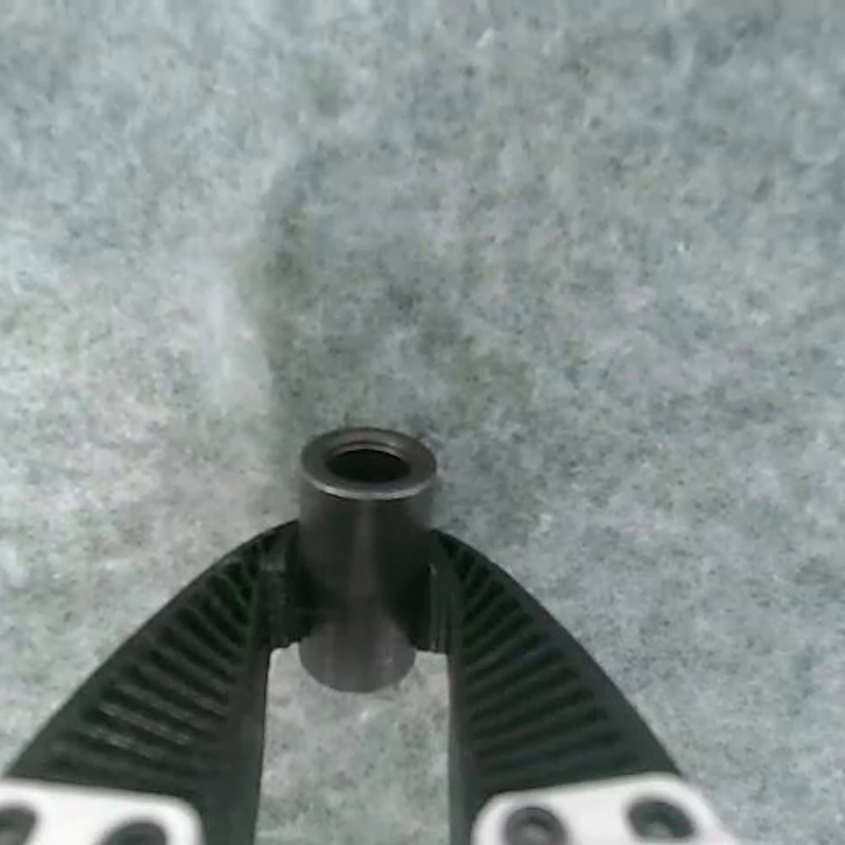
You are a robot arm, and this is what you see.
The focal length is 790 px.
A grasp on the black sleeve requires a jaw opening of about 0.7 in.
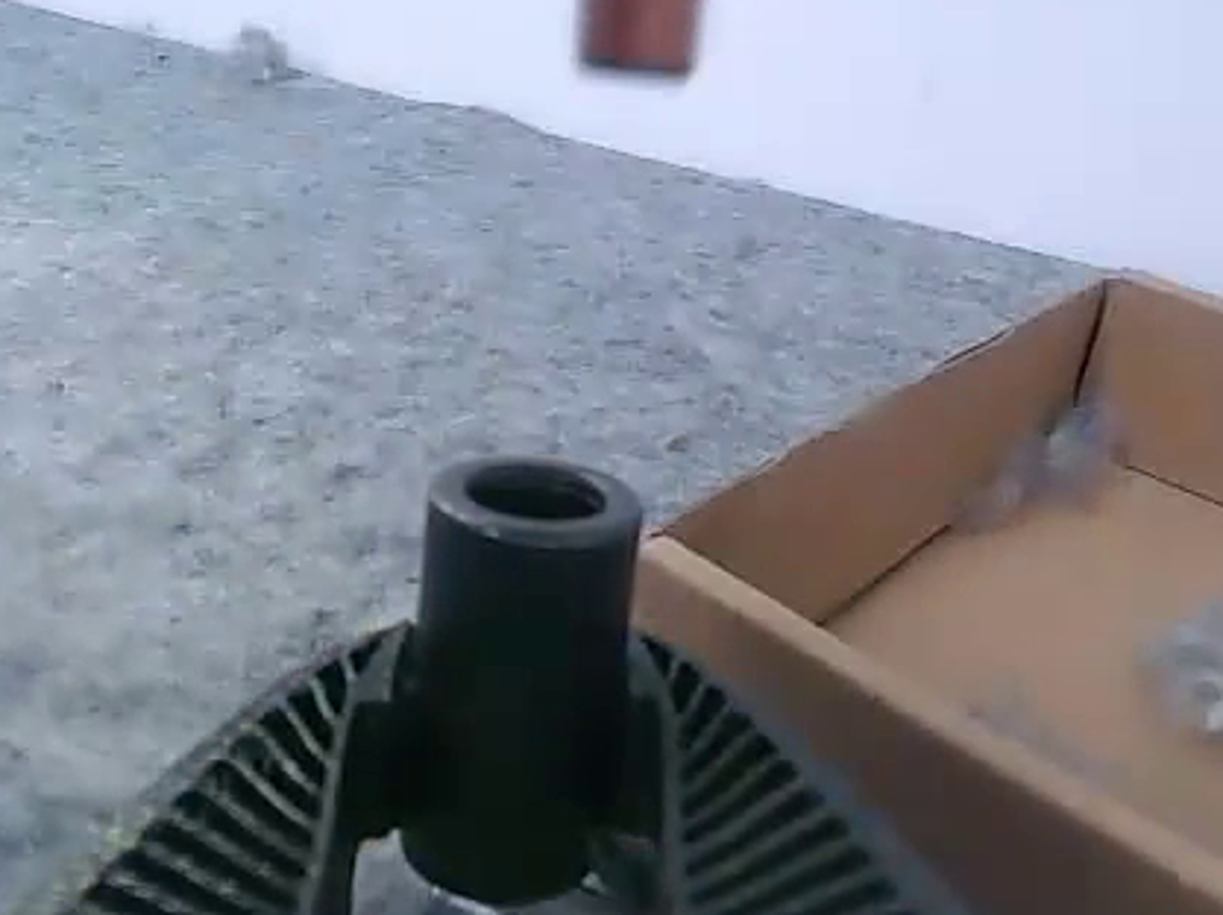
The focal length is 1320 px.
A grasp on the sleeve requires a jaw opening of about 0.8 in.
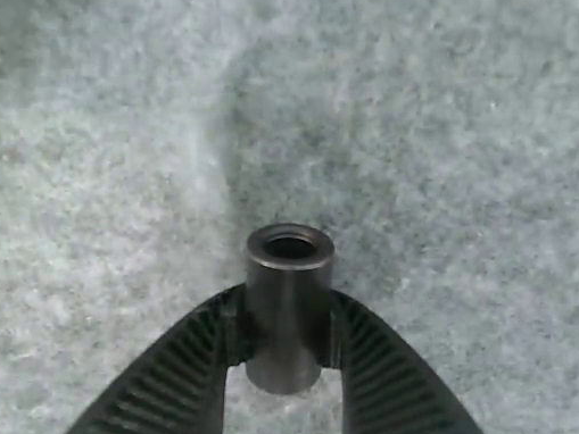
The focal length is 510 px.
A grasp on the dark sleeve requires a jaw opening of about 0.7 in.
